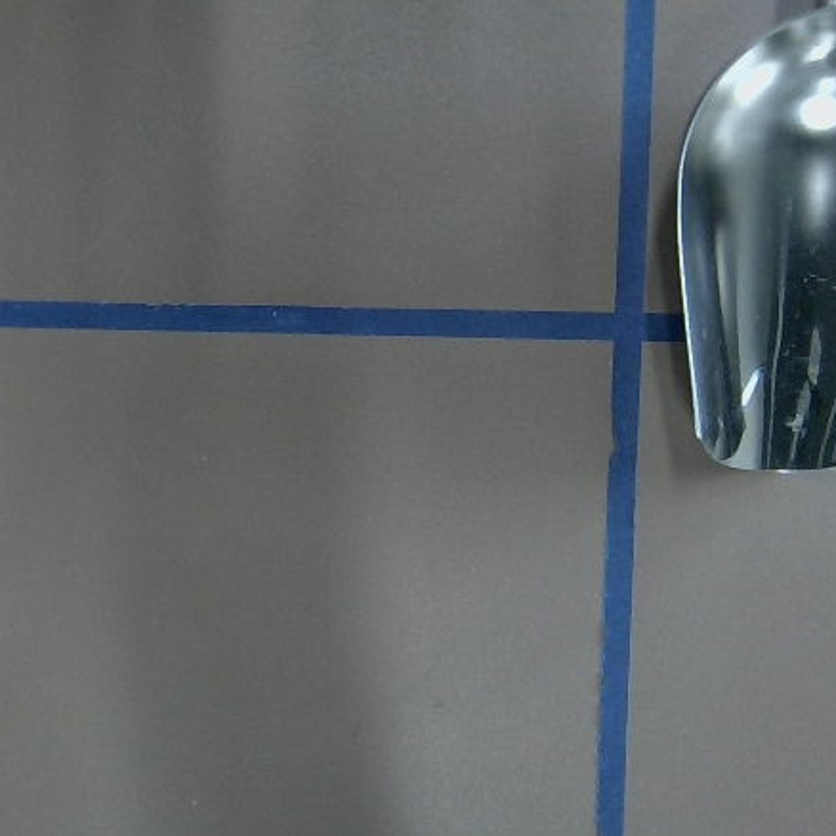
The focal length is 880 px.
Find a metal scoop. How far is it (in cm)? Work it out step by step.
Pixel: (829, 165)
Endpoints: (826, 8), (826, 466)
Size in the image = 466 - 8 = 458 px
Physical size ~ 14.4 cm
Distance from the camera = focal length * physical size / size in the image = 880 * 14.4 / 458 = 27.7 cm
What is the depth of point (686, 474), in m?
0.313
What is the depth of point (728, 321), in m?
0.290
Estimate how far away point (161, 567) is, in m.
0.324
